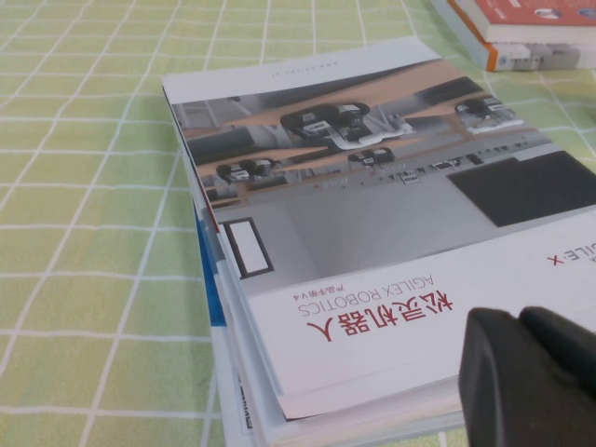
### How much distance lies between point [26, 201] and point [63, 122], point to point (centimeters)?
9.5 cm

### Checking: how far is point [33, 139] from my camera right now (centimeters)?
41.7 cm

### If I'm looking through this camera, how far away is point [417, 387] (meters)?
0.218 m

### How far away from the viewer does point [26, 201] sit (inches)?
14.3 in

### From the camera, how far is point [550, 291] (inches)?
9.8 in

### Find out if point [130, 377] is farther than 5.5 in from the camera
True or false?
true

